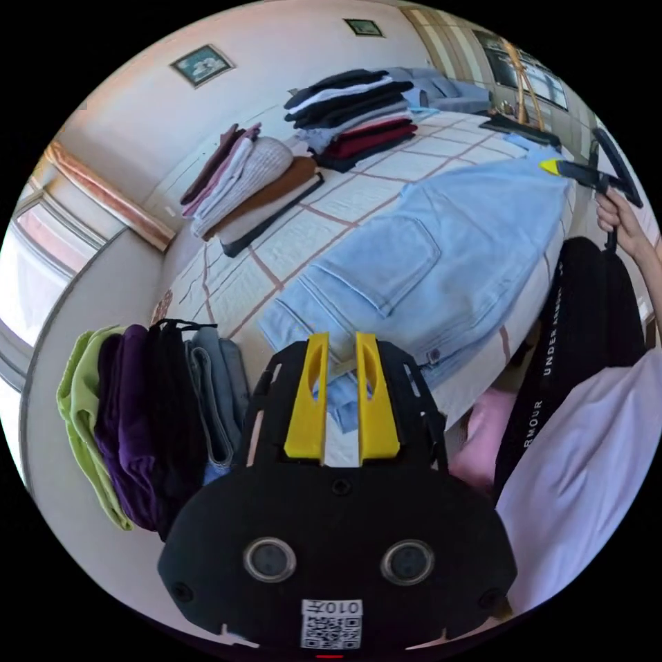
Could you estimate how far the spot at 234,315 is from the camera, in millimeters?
508 millimeters from the camera.
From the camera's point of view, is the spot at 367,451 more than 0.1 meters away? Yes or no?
No.
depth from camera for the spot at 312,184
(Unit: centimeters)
The depth is 60.1 centimeters.
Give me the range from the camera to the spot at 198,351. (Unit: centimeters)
The camera is 32.7 centimeters from the spot at 198,351.
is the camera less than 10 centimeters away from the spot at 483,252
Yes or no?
No.
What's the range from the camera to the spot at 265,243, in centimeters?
The camera is 59.4 centimeters from the spot at 265,243.
